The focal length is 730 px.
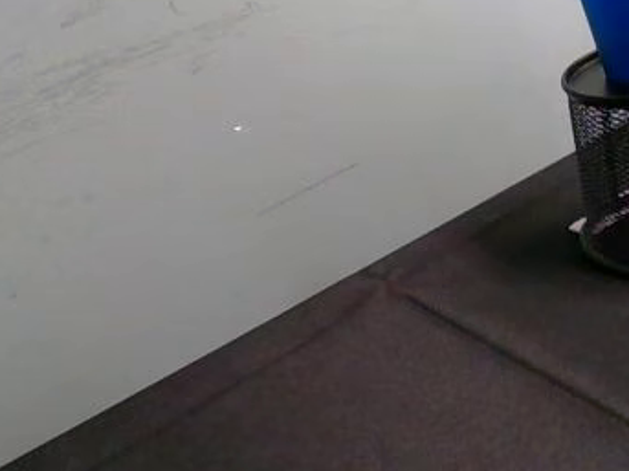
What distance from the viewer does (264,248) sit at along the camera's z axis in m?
0.74

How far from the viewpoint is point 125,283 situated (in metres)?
0.69

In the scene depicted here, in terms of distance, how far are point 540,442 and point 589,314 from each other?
0.09m

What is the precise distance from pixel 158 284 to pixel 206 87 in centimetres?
19.9

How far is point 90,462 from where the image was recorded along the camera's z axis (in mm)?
383

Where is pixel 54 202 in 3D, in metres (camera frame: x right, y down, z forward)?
(-0.238, -0.030, 0.639)

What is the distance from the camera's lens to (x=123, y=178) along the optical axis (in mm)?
660

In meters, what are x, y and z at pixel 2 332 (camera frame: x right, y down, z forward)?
(-0.295, 0.092, 0.655)

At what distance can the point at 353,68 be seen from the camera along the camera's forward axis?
0.73 meters

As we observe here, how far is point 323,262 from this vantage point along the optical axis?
2.548 ft

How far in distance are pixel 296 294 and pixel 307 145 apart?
160mm

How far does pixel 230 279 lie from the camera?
2.418 ft

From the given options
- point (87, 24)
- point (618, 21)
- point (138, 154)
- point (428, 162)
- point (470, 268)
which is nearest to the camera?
point (618, 21)

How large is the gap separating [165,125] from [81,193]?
0.329 feet

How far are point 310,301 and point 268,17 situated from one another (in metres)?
0.33

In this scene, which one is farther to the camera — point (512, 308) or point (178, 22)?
point (178, 22)

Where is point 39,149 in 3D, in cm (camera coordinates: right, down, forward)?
(-24.5, -7.7, 62.0)

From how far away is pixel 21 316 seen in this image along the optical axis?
65.7cm

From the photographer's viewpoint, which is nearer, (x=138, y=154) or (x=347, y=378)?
(x=347, y=378)

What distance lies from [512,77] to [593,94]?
0.47 metres

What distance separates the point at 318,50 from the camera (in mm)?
704

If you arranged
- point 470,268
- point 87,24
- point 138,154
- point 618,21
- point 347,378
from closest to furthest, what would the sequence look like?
1. point 618,21
2. point 347,378
3. point 470,268
4. point 87,24
5. point 138,154

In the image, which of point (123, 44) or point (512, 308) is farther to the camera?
point (123, 44)
